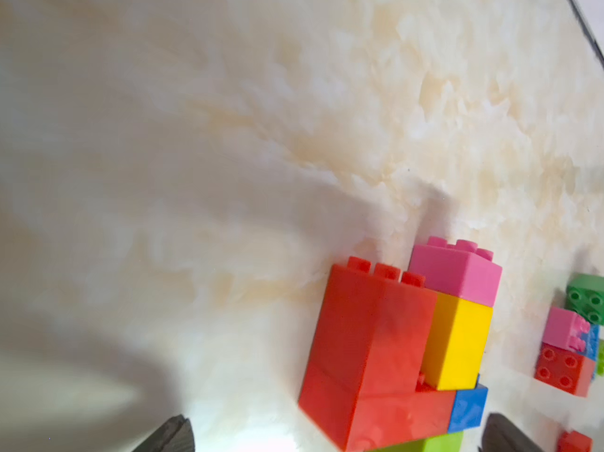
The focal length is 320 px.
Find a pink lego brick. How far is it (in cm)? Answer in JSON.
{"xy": [461, 274], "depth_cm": 14.5}
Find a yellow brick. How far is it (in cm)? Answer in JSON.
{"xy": [461, 320], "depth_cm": 14.7}
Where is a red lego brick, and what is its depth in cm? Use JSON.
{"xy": [564, 369], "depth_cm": 27.5}
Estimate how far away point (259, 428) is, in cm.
12.4
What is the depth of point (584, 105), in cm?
28.0
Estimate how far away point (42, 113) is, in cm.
7.6
